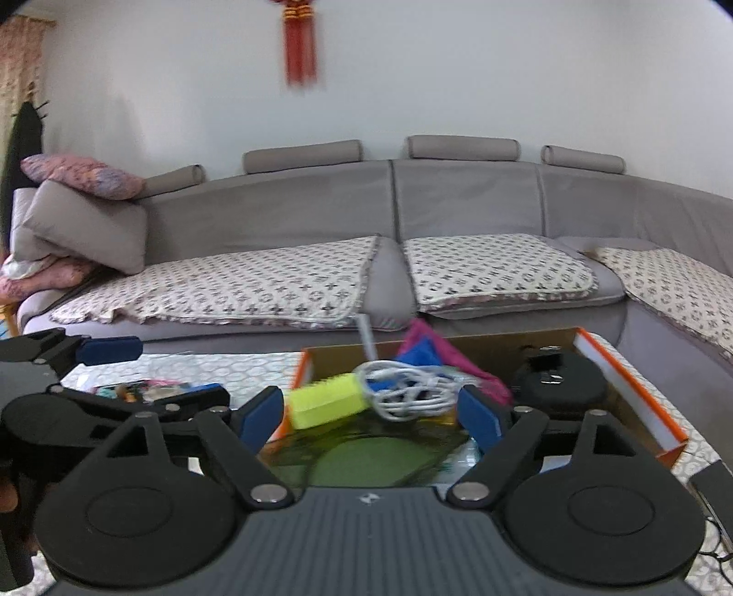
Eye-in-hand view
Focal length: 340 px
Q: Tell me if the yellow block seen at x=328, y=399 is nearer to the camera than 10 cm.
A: No.
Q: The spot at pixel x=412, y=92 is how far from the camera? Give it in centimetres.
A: 139.2
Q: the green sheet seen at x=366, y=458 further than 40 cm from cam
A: No.
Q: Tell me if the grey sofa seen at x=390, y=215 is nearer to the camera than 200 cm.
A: Yes.
